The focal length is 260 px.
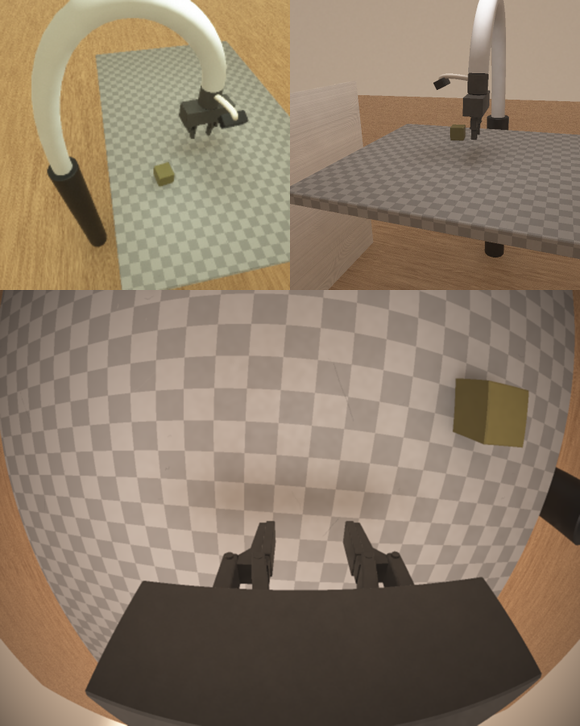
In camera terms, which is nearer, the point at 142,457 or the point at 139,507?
the point at 142,457

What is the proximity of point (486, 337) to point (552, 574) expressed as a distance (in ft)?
6.680

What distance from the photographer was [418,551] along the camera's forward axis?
9.40 inches

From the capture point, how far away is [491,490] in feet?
0.687

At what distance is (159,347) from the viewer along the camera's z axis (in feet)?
0.522

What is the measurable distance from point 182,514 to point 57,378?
0.188 m

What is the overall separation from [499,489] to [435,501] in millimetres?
82

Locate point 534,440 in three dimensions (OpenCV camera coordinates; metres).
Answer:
(0.253, -0.069, 0.183)

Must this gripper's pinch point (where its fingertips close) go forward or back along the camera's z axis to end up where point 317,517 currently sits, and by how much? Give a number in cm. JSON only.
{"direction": "forward", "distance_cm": 5.6}

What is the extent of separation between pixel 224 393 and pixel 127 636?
0.167 metres

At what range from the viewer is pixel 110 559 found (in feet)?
0.813

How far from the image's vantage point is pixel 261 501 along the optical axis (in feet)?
0.709

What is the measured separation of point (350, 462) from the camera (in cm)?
20.1

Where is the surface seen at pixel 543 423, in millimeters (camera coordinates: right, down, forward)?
(263, -87, 175)

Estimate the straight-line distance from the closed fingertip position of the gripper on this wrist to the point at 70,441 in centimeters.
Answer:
23.7

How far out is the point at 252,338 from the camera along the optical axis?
0.524 feet

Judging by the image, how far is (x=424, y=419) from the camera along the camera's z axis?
0.184 metres

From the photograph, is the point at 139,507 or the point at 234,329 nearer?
the point at 234,329

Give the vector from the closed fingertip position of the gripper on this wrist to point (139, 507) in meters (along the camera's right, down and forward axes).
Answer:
(-0.153, -0.016, 0.052)

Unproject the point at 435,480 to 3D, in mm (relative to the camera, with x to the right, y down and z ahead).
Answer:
(127, -24, 206)

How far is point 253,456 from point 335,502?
0.077m

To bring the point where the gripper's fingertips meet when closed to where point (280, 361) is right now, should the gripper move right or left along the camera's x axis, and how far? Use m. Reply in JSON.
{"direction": "left", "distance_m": 0.019}

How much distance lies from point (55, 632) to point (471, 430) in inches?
107.55

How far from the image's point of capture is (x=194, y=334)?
0.513 ft
